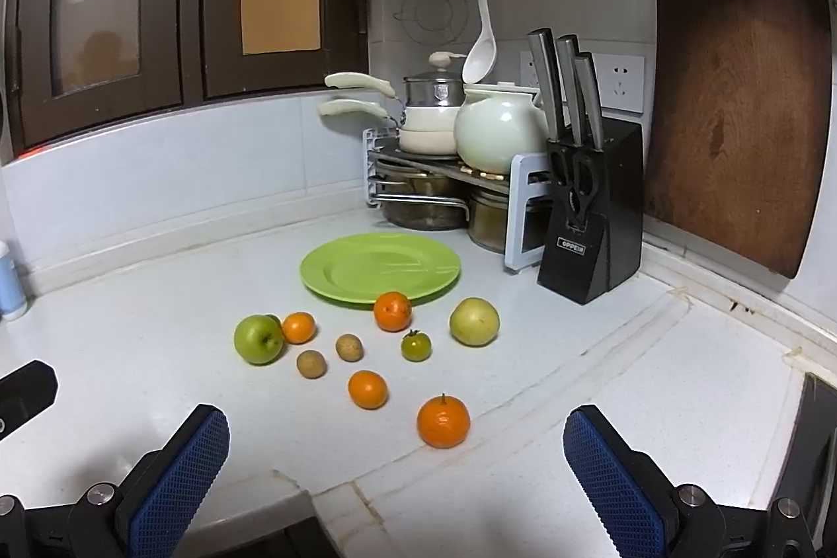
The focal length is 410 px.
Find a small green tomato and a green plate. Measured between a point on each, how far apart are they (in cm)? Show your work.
Small green tomato: at (414, 345), depth ≈ 39.3 cm
Green plate: at (359, 268), depth ≈ 58.9 cm
Difference in the image plane ≈ 11.0 cm
Depth difference = 58.9 - 39.3 = 19.6 cm
Straight-line distance = √(difference in the image plane² + depth difference²) = √(11.0² + 19.6²) = 22.5 cm
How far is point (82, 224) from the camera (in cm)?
56.5
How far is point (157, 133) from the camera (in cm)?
58.9
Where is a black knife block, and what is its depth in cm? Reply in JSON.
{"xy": [590, 258], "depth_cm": 46.4}
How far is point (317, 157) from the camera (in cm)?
77.6
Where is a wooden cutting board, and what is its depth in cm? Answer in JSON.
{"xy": [705, 142], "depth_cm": 40.4}
